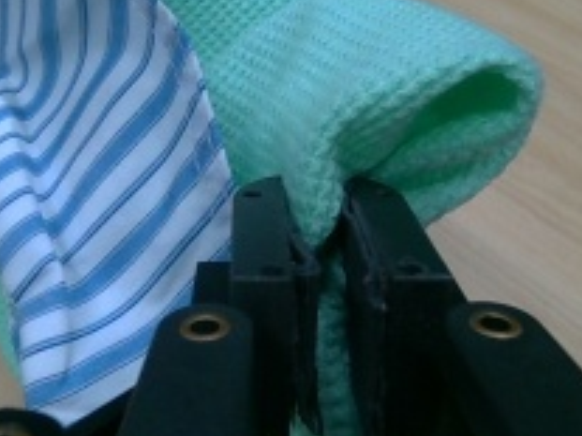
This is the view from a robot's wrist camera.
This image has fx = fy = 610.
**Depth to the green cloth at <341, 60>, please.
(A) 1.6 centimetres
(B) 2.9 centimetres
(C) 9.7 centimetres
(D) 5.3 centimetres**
C

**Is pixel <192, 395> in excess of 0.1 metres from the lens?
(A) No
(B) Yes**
A

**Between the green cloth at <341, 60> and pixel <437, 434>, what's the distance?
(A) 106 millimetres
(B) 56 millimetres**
B

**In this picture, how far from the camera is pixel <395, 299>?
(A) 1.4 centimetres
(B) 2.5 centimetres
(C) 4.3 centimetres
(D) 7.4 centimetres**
D

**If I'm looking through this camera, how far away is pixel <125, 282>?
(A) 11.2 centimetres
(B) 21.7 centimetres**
A

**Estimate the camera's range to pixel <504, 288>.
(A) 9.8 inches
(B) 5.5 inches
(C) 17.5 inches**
A

